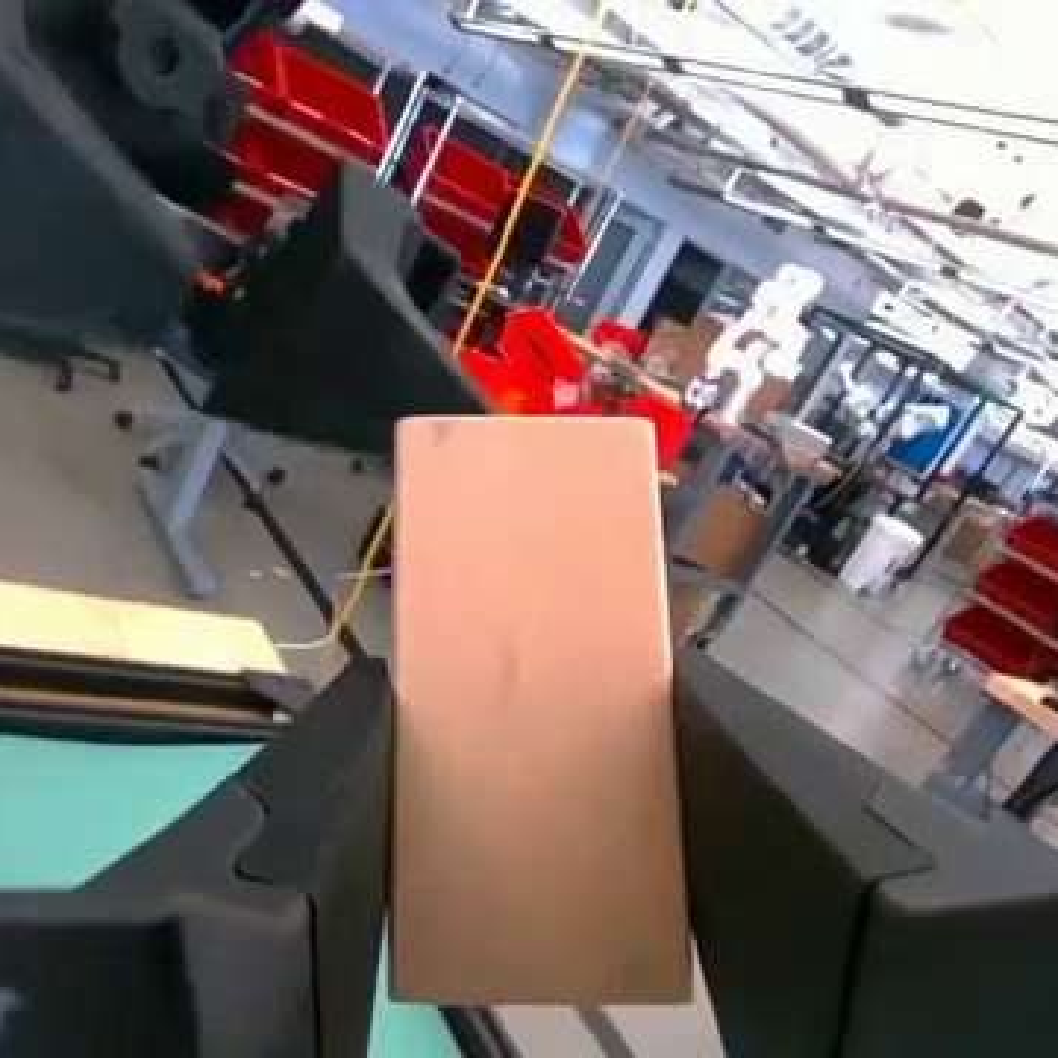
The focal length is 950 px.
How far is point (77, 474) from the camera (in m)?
2.93
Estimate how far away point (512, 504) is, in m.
0.10
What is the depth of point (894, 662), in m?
4.92
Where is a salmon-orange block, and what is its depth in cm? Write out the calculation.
Location: (536, 692)
Opposite edges: (538, 417), (543, 1002)
Size in pixels = √((543 − 538)² + (1002 − 417)²) = 585 px
True size ≈ 6.0 cm
Depth = focal length × true size / size in pixels = 950 × 6.0 / 585 = 9.7 cm
